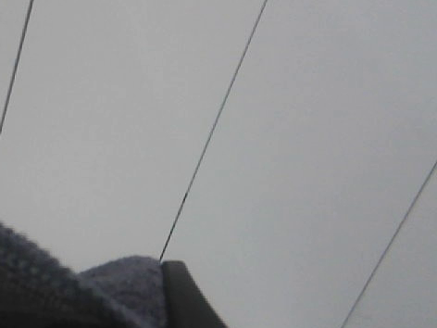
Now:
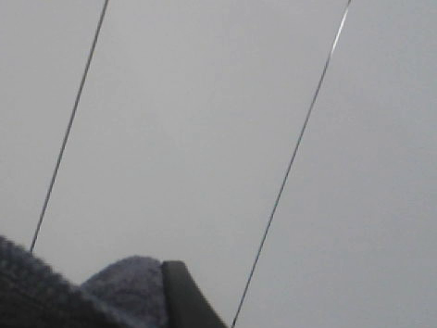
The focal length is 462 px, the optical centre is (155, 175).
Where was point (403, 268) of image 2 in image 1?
[330, 158]
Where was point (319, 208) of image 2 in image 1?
[265, 104]
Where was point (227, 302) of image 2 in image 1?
[179, 183]
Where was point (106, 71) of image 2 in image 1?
out of view
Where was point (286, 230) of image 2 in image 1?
[234, 123]
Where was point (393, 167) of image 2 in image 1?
[334, 69]
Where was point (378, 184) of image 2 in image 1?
[318, 84]
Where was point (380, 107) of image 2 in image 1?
[330, 11]
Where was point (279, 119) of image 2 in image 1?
[236, 19]
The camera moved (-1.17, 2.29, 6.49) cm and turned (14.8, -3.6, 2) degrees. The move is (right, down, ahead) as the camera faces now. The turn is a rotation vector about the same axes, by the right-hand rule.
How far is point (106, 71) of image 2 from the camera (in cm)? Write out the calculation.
In image 1: out of view, so can't triangulate
Depth ~ 60.9 cm
